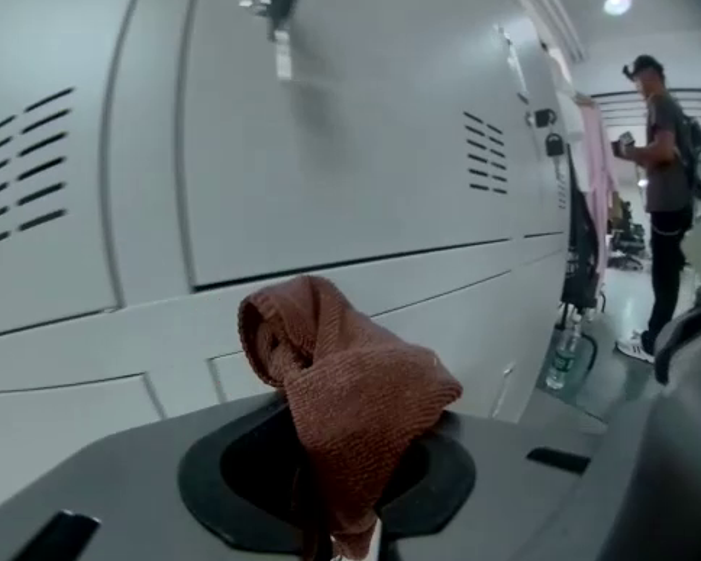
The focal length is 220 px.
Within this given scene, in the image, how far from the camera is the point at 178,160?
68mm

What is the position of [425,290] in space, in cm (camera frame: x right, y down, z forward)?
(5.1, 0.7, 14.9)

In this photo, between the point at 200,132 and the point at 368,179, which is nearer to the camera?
the point at 200,132

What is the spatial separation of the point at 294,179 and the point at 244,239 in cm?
3.7

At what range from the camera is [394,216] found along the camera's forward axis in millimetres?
125

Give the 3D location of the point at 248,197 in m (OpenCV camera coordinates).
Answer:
(-0.044, -0.037, 0.086)

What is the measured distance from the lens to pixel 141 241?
0.066 metres

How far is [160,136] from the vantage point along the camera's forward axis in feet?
0.202

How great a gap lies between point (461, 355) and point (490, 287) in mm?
68

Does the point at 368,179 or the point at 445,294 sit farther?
the point at 445,294

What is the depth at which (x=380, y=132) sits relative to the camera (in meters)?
0.111

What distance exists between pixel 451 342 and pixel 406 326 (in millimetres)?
62

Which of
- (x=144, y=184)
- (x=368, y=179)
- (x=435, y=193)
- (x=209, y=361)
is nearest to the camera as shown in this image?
(x=144, y=184)

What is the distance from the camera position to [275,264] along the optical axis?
3.84 inches

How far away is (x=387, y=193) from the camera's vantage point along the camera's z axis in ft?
0.394

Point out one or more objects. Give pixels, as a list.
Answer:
- person [668, 194]
- rust-red cloth [349, 383]
- bottle [562, 354]

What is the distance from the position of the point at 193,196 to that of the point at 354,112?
0.092 meters

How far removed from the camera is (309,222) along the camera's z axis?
10.2 centimetres
